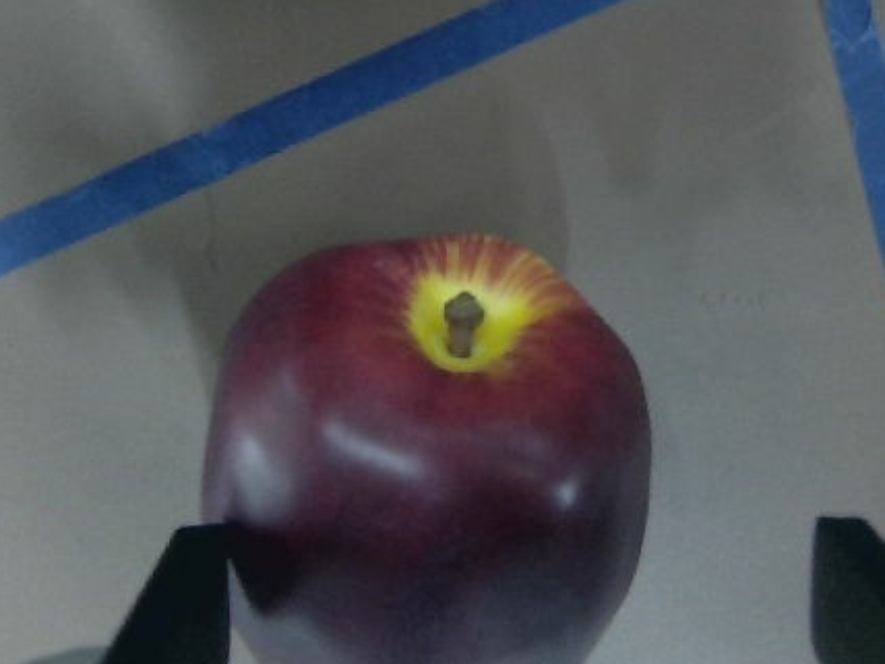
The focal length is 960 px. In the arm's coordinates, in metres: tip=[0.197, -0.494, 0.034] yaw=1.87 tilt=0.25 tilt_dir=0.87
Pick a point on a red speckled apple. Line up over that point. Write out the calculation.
Red speckled apple: at (426, 462)
Where the gripper would land: (514, 542)
Error right in the picture: about -0.016 m
Error up in the picture: about 0.027 m
Picture right, in the arm's axes = (cos(yaw), sin(yaw)) = (cos(1.87), sin(1.87)) = (-0.295, 0.956)
Picture up, in the arm's axes = (-sin(yaw), cos(yaw)) = (-0.956, -0.295)
Move = error right * picture right + error up * picture up = -0.016 * (-0.295, 0.956) + 0.027 * (-0.956, -0.295) = (-0.021, -0.023) m
Goal = tip + move = (0.197, -0.494) + (-0.021, -0.023) = (0.176, -0.517) m
Length of the move = sqrt((-0.021)^2 + (-0.023)^2) = 0.031 m
Lined up before the move (within 0.02 m)? 0.031 >= 0.02, so no
